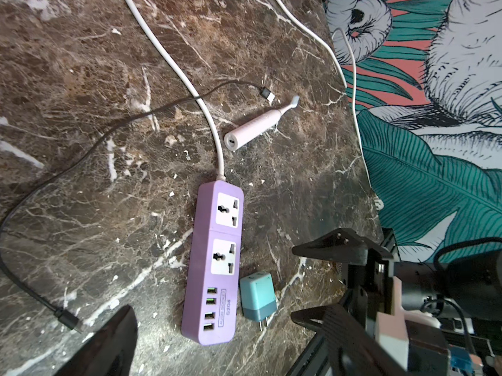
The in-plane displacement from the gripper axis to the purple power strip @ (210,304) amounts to 1.9 cm left and 12.3 cm down.
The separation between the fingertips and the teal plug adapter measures 20.3 cm.
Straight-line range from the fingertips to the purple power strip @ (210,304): 15.9 cm.
